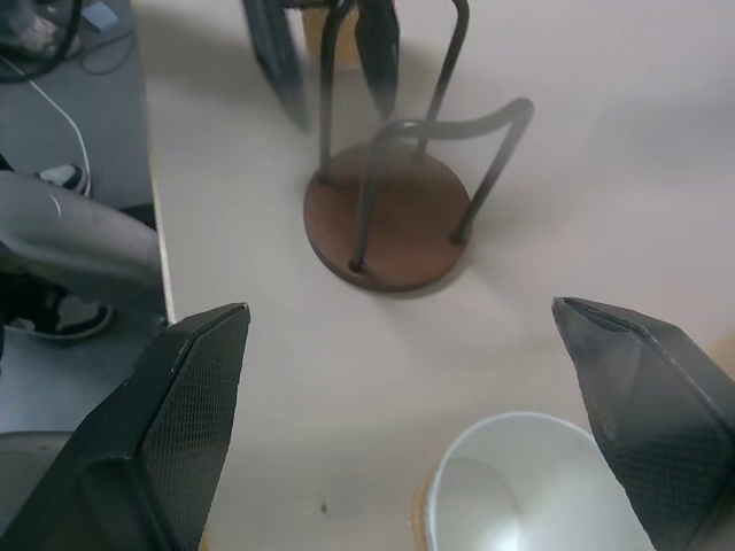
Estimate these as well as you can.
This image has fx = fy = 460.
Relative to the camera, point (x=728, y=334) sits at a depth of 28.4 centimetres.
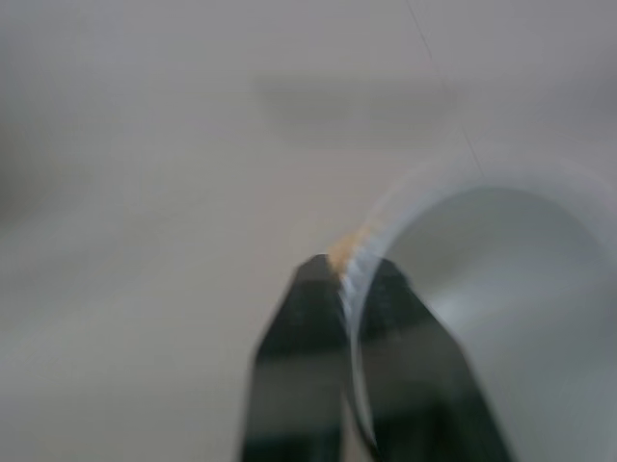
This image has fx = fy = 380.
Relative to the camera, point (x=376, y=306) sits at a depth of 6.8 centimetres.
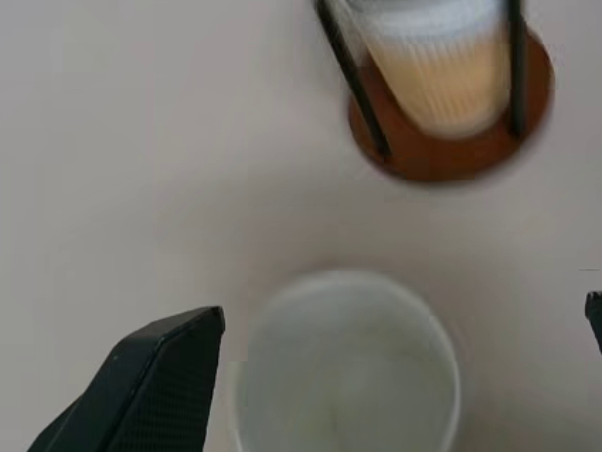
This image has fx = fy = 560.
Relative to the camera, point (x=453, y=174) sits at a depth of 26.7 centimetres.
